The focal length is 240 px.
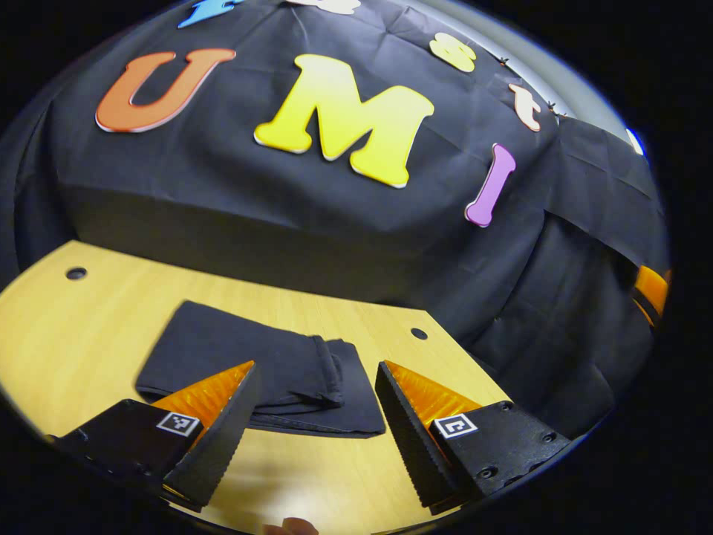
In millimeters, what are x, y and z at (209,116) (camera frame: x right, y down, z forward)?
(-262, -331, 294)

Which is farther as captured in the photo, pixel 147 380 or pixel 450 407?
pixel 147 380

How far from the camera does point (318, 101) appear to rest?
34.9 cm

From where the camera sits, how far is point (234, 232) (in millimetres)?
427

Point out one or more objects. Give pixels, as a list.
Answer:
- wooden table (75, 334)
- folded jeans (261, 345)

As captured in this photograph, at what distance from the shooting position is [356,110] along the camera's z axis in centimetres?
37.1

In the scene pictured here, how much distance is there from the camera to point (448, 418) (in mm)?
67

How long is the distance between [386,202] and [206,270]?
0.429 meters

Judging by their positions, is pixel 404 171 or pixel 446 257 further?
pixel 446 257

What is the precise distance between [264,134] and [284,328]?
426mm

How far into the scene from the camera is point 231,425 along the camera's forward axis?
70mm

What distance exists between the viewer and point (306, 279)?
0.531 m

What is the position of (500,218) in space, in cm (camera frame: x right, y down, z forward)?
(45.7, -17.2, 63.3)

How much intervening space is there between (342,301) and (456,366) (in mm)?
354

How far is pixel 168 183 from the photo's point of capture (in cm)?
32.6

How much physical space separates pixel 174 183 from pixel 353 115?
0.380 m

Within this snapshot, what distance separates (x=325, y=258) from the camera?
0.515 meters
